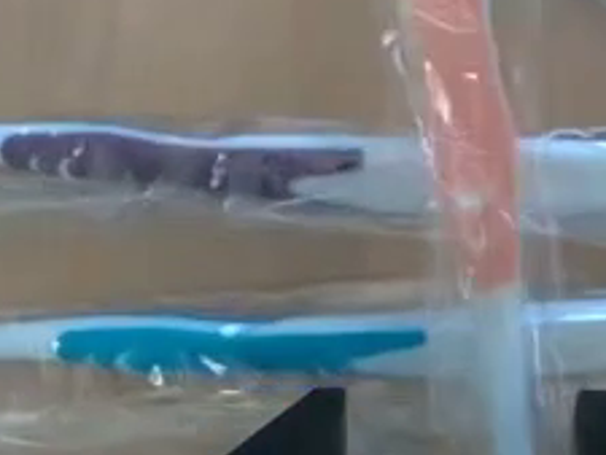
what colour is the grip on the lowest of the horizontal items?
It's teal blue.

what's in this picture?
Three white-bodied items that look like toothbrush handles, each in clear plastic wrap, lying on a brown surface.

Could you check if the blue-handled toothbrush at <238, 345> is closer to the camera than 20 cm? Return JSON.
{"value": true}

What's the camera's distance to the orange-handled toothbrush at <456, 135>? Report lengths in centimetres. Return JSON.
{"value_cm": 13.3}

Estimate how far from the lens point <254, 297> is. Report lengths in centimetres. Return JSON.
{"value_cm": 14.0}

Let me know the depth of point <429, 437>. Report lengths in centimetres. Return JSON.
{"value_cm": 13.0}

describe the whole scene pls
Two wrapped handles, one with a dark purple grip and one with a teal grip, run horizontally across a brown surface. A third with a coral-orange grip lies across them near the right side. Two black shapes, probably the gripper's fingers, poke in at the bottom edge.

